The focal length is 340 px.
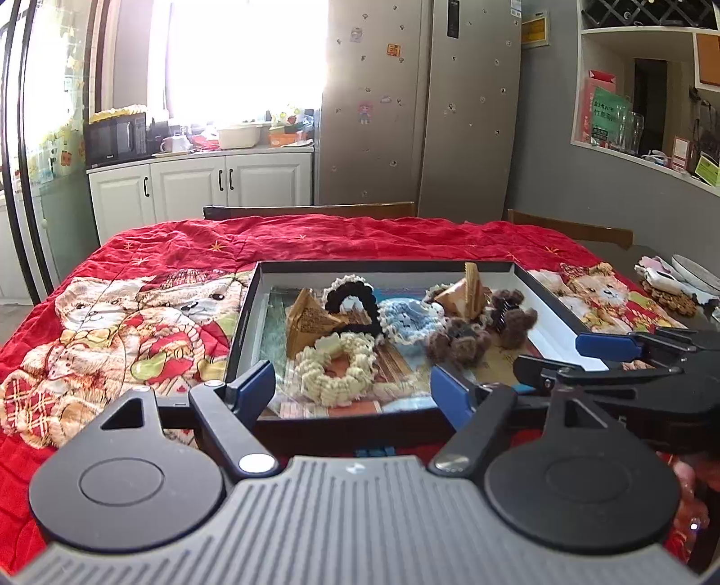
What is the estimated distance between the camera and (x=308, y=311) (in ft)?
0.895

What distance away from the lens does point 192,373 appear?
246 mm

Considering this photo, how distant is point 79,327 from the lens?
0.279m

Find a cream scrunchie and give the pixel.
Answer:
(335, 368)

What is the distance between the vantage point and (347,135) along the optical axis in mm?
1279

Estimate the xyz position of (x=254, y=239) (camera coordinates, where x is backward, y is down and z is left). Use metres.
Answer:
(-0.503, -0.072, 0.158)

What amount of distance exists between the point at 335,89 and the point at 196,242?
1010 millimetres

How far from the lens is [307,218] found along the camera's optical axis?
1.922 ft

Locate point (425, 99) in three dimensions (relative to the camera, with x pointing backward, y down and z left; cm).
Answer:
(-124.2, -78.8, -29.3)

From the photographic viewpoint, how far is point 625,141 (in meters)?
0.867

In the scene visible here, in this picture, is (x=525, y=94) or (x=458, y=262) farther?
(x=525, y=94)

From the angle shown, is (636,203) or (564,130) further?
(564,130)

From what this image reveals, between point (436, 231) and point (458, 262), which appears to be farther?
point (436, 231)

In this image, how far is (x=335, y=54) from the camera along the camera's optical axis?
3.613 feet

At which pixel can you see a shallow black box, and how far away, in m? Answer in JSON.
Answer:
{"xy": [240, 333], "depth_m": 0.257}

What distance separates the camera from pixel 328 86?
1.165 m

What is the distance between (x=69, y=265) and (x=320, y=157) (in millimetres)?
1658

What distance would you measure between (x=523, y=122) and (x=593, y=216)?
638 mm

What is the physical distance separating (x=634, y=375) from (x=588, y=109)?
4.490 feet
